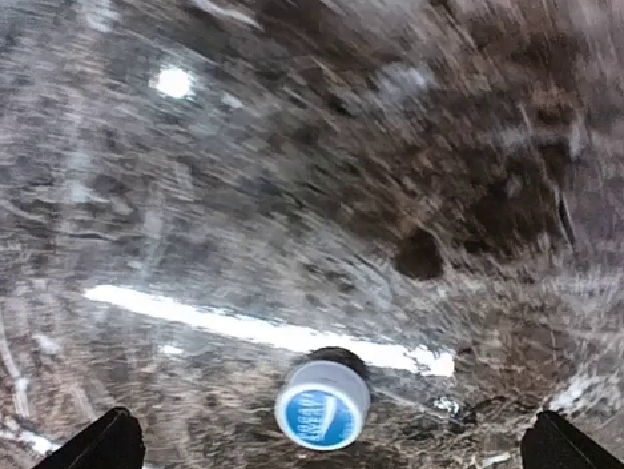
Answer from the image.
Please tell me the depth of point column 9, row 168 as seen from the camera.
17.5cm.

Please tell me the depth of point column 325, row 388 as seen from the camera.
14.5cm.

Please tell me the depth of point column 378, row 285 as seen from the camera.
14.7cm.

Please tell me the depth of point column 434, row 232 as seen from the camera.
13.9cm.

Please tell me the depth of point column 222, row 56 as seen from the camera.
14.2cm.

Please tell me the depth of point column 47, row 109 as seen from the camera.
16.4cm.

